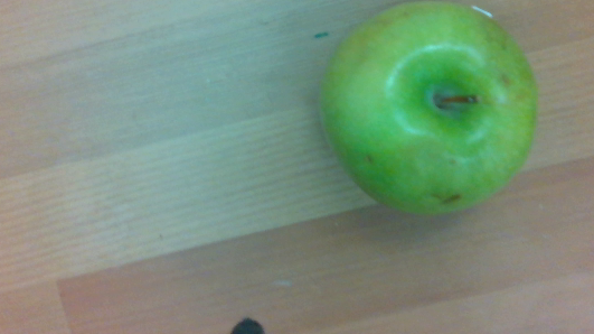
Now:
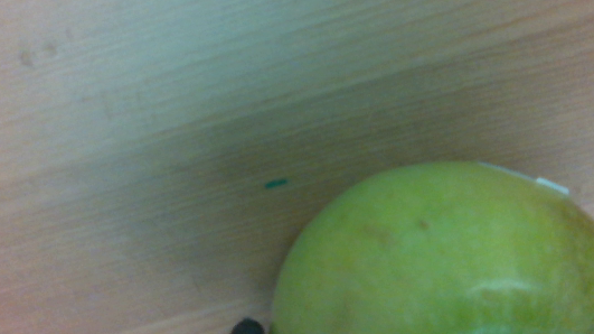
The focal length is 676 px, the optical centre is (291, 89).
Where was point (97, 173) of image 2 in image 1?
[212, 23]
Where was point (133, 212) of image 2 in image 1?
[232, 49]
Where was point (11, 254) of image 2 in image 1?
[156, 73]
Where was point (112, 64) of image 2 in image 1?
out of view
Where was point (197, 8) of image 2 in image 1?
out of view
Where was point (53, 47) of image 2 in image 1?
out of view
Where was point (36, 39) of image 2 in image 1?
out of view
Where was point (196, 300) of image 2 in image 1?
[268, 107]
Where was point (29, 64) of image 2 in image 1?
out of view
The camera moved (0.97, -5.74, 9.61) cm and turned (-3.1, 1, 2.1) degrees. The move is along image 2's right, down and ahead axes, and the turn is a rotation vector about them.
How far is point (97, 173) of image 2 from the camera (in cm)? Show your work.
Match in image 1: (212, 23)
Lens distortion: small
Without the rotation = (212, 23) rotated by (3.1, -1, -2.1) degrees = (196, -11)
Parallax in y = -11 − 173 = -184 px
Pixels from centre = -11 − 89 = -100 px
Depth = (focal length × move down − pixels from centre × move ahead) ÷ parallax = (676 × (-5.74) − (-100) × 9.61) ÷ (-184) = (-3880.24 − (-961)) ÷ (-184) = -2919.24 ÷ (-184) = 15.9 cm
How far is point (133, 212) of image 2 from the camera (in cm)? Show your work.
Match in image 1: (232, 49)
Lens distortion: small
Without the rotation = (232, 49) rotated by (3.1, -1, -2.1) degrees = (218, 14)
Parallax in y = 14 − 212 = -198 px
Pixels from centre = 14 − 89 = -75 px
Depth = (focal length × move down − pixels from centre × move ahead) ÷ parallax = (676 × (-5.74) − (-75) × 9.61) ÷ (-198) = (-3880.24 − (-720.75)) ÷ (-198) = -3159.49 ÷ (-198) = 16.0 cm
